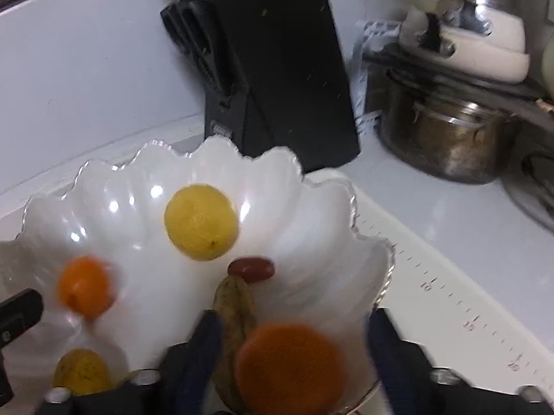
Slicing the image top to bottom at a point between the orange @ [290, 373] and the yellow fruit @ [199, 218], would the orange @ [290, 373] be in the right or left half?
=> Right.
If a robot wrongly reported which side of the yellow fruit @ [199, 218] the orange @ [290, 373] is on, what did it report, right or left?
=> Left.
If someone said the yellow fruit @ [199, 218] is farther from the camera than the orange @ [290, 373], would they be wrong or right?
=> Right.
Judging sizes from this photo as if everything were the same distance away, would you overestimate or underestimate the size of the yellow fruit @ [199, 218] relative to the orange @ [290, 373]?
=> Underestimate.
